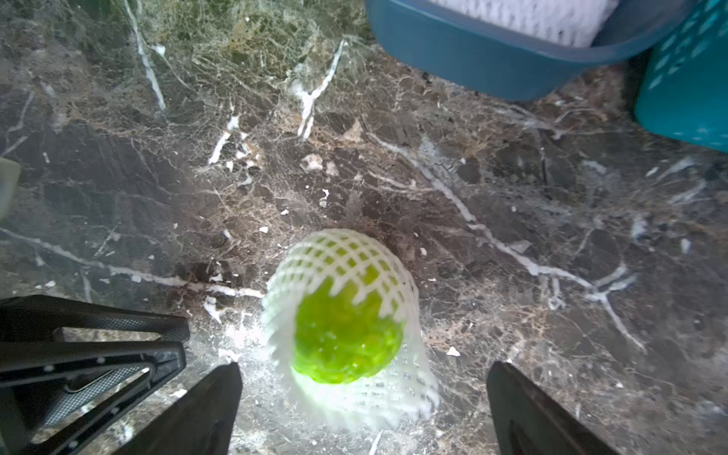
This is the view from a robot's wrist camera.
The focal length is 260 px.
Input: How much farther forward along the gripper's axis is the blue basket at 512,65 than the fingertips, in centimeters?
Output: That'd be 8.8 cm.
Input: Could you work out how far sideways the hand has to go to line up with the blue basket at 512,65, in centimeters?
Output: About 7.5 cm to the right, I think.
